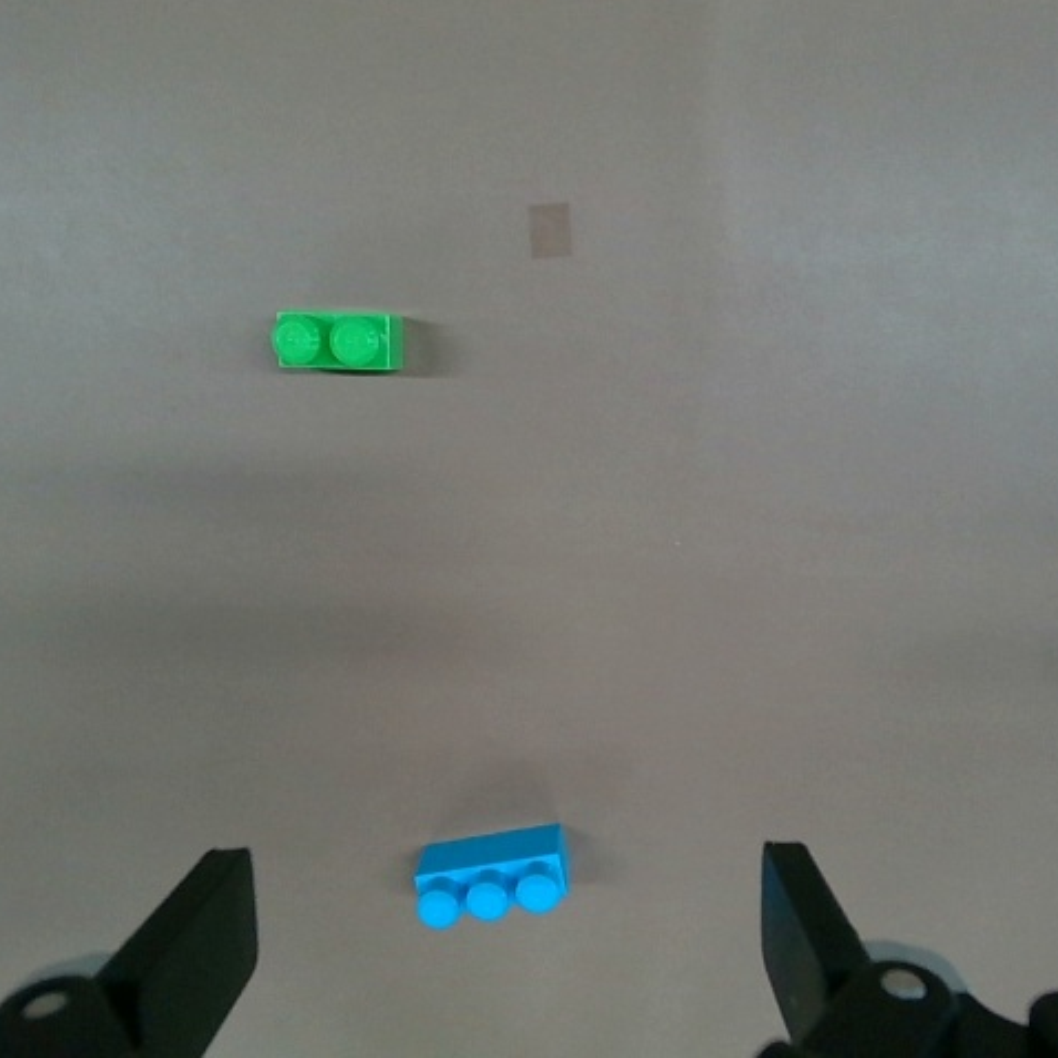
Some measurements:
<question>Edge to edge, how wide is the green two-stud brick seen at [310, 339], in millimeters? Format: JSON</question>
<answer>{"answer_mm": 30}</answer>
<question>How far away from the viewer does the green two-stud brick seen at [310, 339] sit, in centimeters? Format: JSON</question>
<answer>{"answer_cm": 46.3}</answer>
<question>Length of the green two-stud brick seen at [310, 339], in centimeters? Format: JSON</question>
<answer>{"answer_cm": 6.9}</answer>
